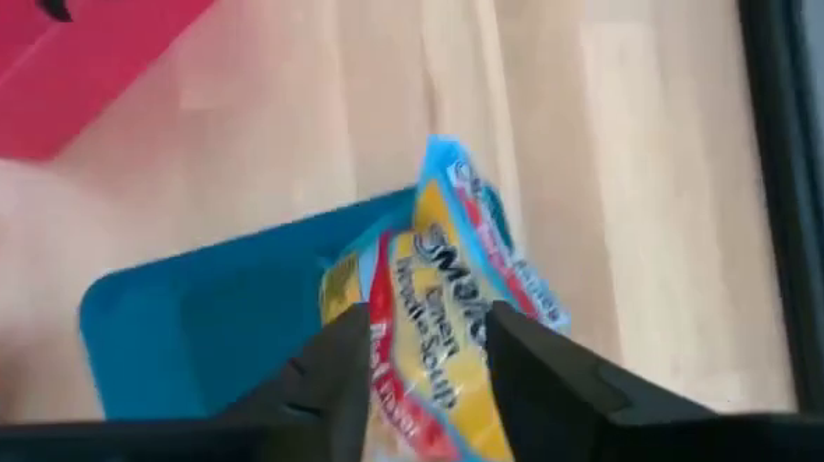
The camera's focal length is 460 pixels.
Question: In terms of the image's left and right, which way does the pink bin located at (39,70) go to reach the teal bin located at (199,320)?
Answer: right

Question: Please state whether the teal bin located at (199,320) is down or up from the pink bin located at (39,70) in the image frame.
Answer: down

